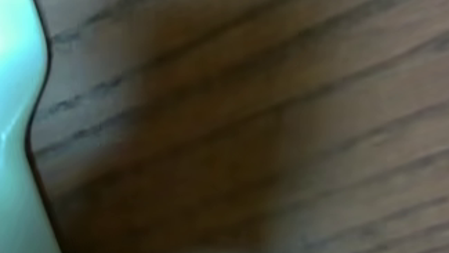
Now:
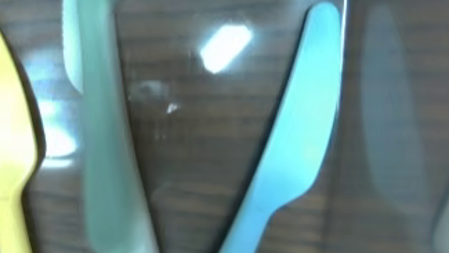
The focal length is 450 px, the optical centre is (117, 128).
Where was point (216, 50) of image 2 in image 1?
out of view
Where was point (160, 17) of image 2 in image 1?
out of view
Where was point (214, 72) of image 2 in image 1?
out of view
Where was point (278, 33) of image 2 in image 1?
out of view
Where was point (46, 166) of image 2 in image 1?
out of view
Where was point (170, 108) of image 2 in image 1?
out of view
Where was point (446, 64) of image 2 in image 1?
out of view
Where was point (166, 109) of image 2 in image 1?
out of view
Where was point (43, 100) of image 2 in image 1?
out of view
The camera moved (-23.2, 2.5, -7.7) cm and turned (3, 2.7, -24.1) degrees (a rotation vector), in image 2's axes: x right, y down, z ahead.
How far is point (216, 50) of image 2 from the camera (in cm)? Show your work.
Match in image 1: out of view, so can't triangulate
Depth: about 18.1 cm
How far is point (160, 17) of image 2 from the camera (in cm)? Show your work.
Match in image 1: out of view, so can't triangulate
Depth: about 18.1 cm
